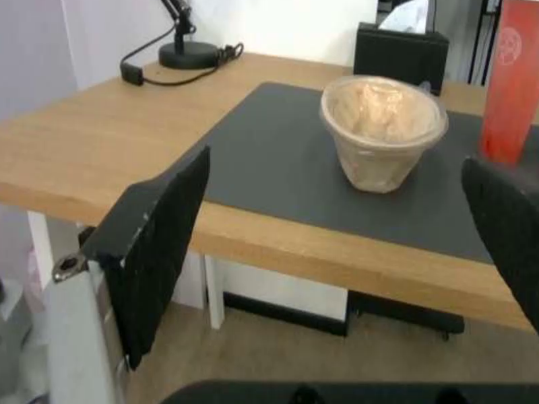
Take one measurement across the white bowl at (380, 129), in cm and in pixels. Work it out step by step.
Real size ≈ 14.2 cm
Edges: (328, 84), (417, 162)
Size in pixels = √((417 - 328)² + (162 - 84)²) = 118 px
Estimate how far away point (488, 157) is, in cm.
47.9
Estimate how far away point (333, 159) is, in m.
0.440
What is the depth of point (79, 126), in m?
0.479
